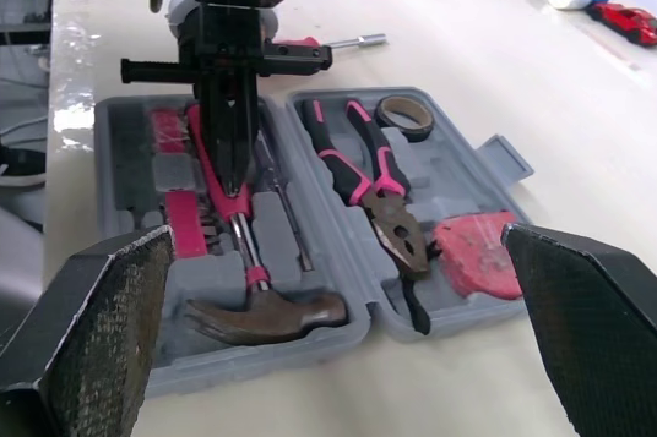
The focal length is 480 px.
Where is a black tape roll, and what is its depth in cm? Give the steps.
Position in the image: (402, 113)
Opposite edges: (378, 101), (431, 130)
Size in pixels = sqrt((431 - 378)**2 + (130 - 101)**2) = 60 px
Physical size ~ 4.4 cm
Distance from the camera = focal length * physical size / size in pixels = 480 * 4.4 / 60 = 35.2 cm
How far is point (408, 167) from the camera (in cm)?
31.2
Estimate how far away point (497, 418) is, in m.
0.219
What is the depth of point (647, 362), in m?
0.060
